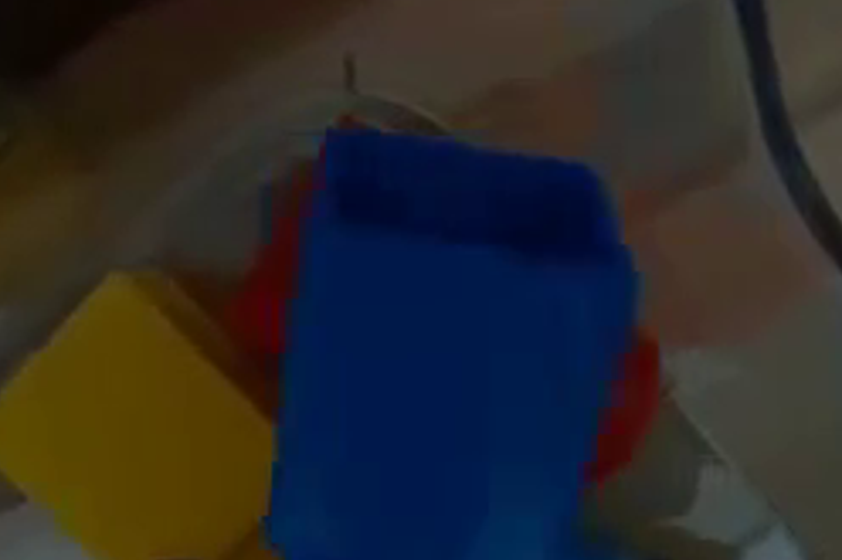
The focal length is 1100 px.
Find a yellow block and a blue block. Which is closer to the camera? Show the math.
Yellow block: at (127, 436), depth ≈ 14.8 cm
Blue block: at (466, 280), depth ≈ 11.2 cm
Compare the depths: 11.2 < 14.8
Closer: blue block
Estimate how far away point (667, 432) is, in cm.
18.0
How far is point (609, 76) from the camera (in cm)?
17.0
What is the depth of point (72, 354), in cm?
14.9
